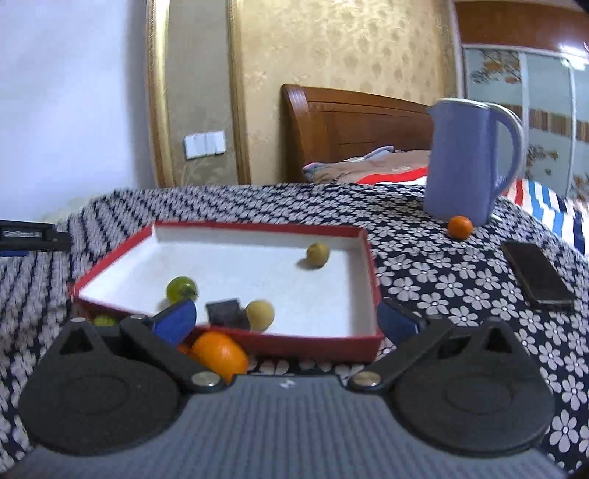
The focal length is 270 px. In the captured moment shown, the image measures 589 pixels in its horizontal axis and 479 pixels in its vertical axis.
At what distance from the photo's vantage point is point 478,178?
402 millimetres

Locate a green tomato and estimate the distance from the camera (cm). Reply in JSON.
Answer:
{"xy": [180, 289], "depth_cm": 23.7}

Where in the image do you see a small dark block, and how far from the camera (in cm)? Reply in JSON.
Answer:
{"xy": [224, 313], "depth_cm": 21.6}

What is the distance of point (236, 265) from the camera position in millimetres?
341

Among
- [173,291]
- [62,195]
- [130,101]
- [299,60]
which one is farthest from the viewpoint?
[299,60]

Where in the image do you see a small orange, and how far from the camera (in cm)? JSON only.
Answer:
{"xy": [459, 227], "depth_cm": 37.5}

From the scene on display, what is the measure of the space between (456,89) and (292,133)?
2.23 m

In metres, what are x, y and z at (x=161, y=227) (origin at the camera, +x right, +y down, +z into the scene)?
(-0.194, -0.010, 0.393)

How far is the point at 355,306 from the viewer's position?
261mm

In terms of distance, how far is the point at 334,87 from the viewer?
141.3 cm

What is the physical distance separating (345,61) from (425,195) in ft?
4.30

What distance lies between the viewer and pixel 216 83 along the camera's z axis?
1.01 m

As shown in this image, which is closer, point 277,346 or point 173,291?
point 277,346

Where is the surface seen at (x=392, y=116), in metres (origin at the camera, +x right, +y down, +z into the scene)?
(0.718, -0.794, 1.638)

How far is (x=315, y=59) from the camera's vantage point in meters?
1.28

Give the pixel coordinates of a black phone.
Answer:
[535,275]

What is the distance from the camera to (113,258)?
0.31 meters

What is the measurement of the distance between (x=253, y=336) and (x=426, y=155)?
5.808 ft

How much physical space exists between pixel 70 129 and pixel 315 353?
1.16 m

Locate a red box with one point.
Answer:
[366,258]

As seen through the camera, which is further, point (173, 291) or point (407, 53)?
point (407, 53)

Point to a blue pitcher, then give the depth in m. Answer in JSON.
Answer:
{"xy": [468, 158], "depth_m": 0.400}

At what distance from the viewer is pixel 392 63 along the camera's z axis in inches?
64.24
